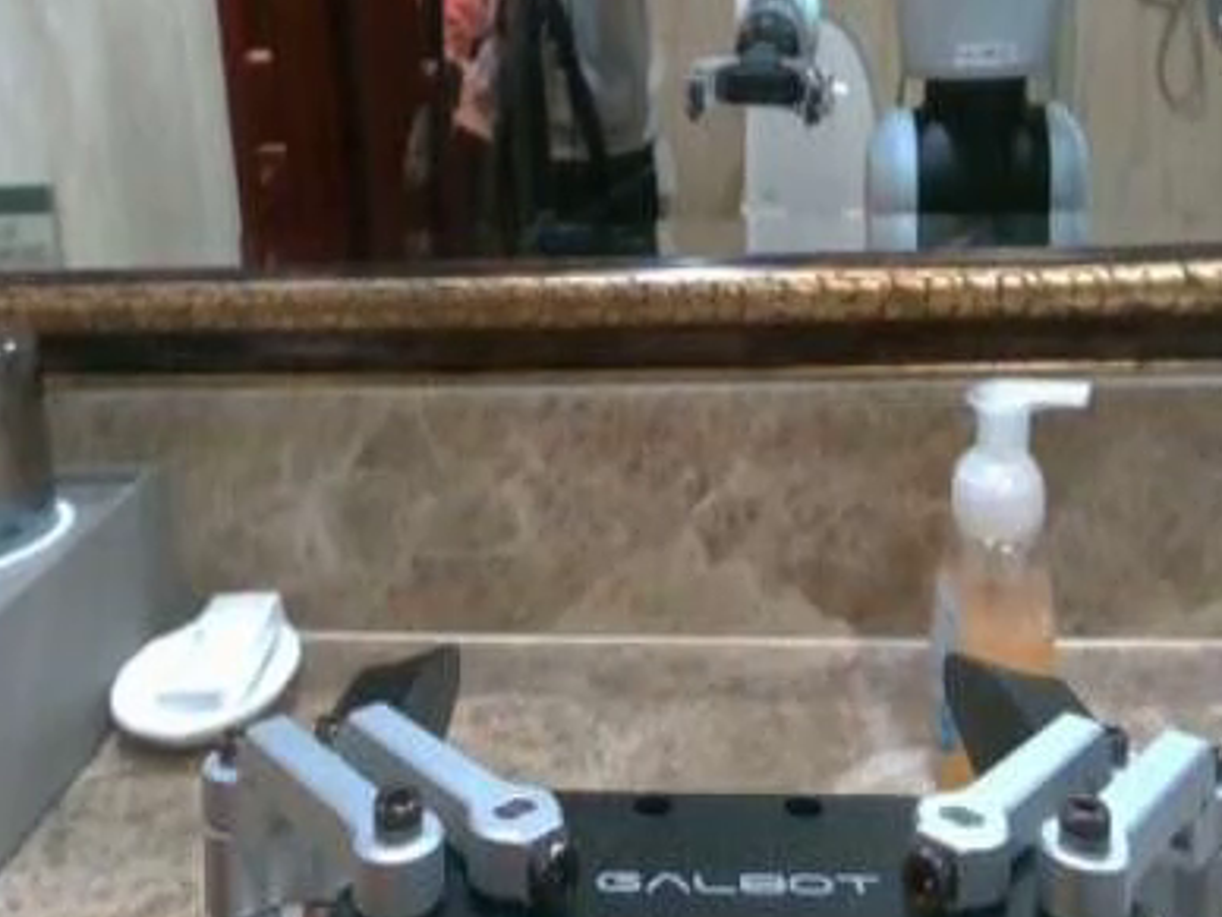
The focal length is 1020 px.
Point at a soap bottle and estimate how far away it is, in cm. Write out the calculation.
Location: (993, 587)
Edges: (936, 574), (1049, 589)
Apparent size = √((1049 - 936)² + (589 - 574)²) = 114 px
Real size ≈ 4.4 cm
Depth = focal length · real size / apparent size = 1020 · 4.4 / 114 = 39.4 cm
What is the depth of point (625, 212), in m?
1.38
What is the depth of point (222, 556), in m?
0.55
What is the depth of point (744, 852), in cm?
12.7
